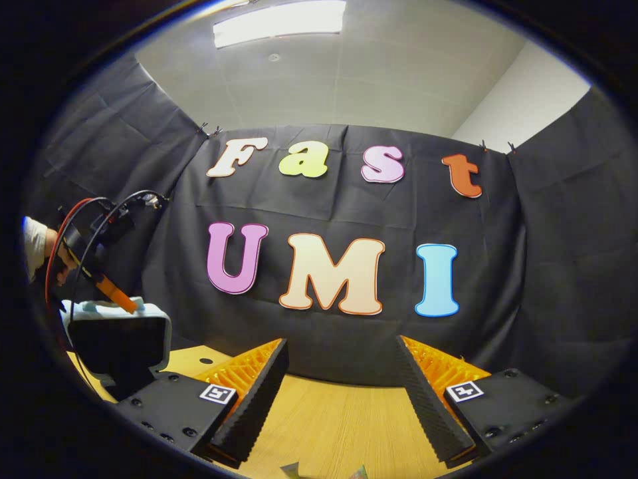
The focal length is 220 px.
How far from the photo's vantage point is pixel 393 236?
0.780 metres

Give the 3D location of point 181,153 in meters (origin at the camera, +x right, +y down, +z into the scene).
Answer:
(-0.868, -0.598, 1.008)

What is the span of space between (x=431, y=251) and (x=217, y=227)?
0.900 m

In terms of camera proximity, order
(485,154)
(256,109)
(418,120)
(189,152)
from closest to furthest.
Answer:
(485,154)
(189,152)
(418,120)
(256,109)

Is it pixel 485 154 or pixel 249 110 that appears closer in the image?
pixel 485 154

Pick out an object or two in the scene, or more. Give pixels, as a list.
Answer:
- raised lid (117, 339)

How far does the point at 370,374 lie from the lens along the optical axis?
2.011 feet

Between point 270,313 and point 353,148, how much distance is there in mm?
933

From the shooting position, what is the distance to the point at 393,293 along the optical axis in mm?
705

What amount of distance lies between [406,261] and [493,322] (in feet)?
1.671

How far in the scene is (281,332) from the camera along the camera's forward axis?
27.53 inches

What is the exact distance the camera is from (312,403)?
477 mm

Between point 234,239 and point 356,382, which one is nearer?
point 356,382

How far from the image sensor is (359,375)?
62.0 cm

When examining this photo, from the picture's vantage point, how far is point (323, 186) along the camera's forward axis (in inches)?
35.52

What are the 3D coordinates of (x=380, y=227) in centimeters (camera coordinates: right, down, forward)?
(23.8, -5.2, 80.0)

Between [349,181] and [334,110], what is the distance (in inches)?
79.61

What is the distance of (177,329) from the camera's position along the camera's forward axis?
0.772 m
